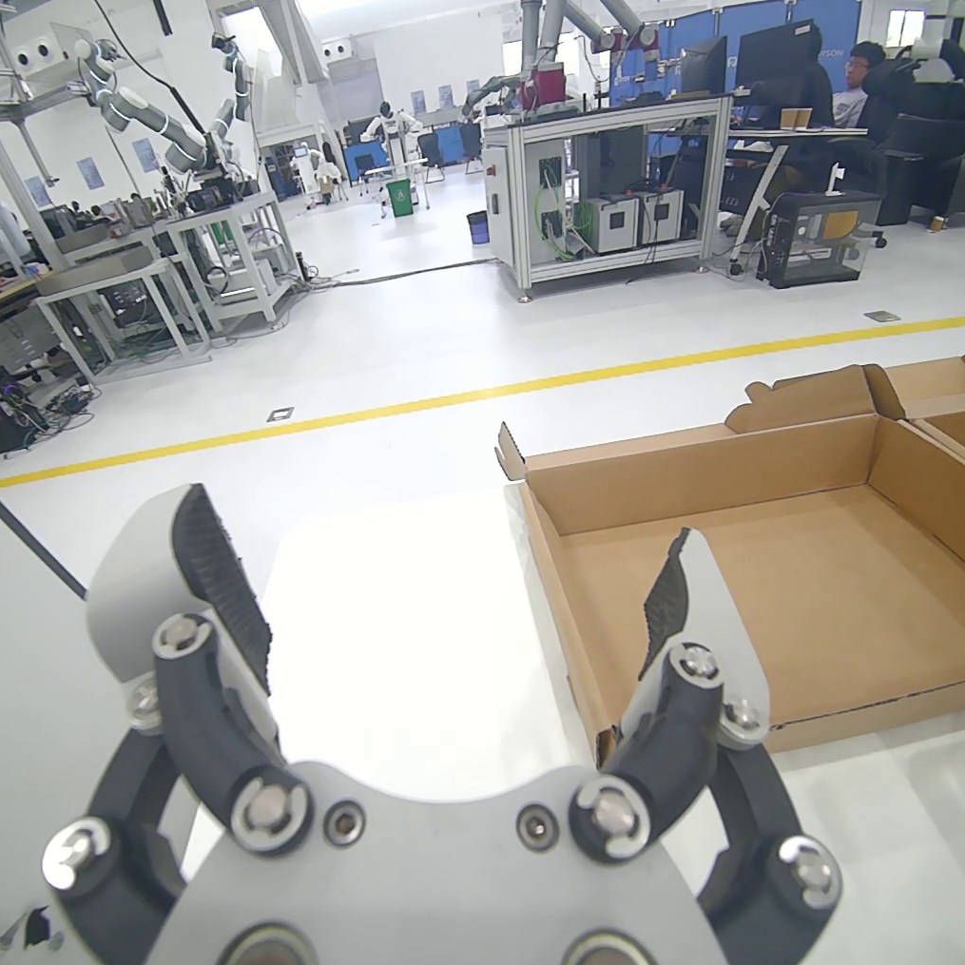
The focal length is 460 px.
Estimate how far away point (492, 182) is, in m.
2.819
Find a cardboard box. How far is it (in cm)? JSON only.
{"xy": [893, 584], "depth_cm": 31.2}
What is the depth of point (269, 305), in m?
3.346
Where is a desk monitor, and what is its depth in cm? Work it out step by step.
Position in the image: (703, 64)
Opposite edges: (703, 42), (703, 91)
Apparent size = 91 - 42 = 49 px
True size: about 26.4 cm
Depth = focal length * true size / apparent size = 460 * 26.4 / 49 = 247.8 cm
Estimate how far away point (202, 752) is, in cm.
6.5
